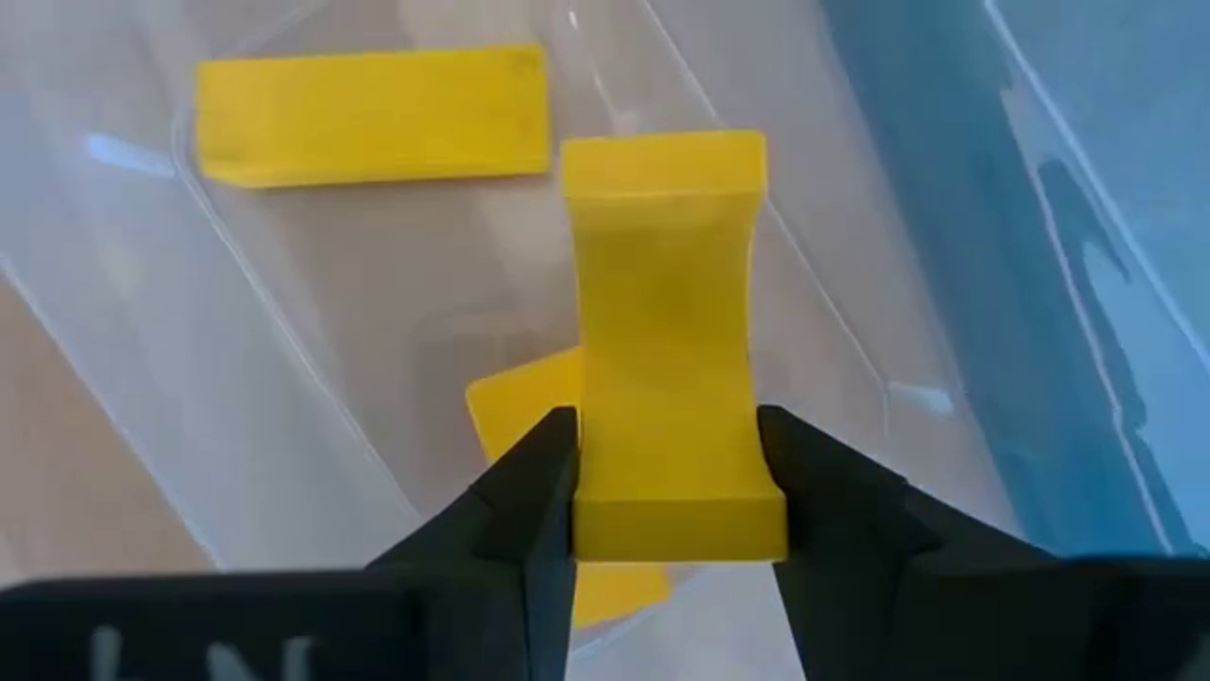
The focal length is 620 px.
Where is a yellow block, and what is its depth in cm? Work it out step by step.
Location: (666, 284)
Endpoints: (667, 134), (682, 560)
Apparent size = √((682 - 667)² + (560 - 134)²) = 426 px
Physical size ≈ 5.9 cm
Depth = focal length · physical size / apparent size = 620 · 5.9 / 426 = 8.6 cm
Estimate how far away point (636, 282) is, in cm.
9.4
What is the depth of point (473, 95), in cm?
13.8
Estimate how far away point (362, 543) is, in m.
0.15
